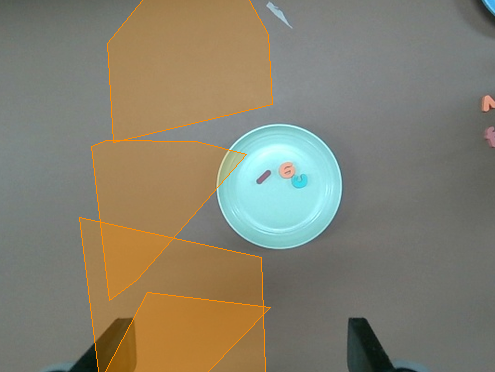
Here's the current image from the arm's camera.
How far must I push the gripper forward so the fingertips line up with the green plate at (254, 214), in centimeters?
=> 42.3 centimeters.
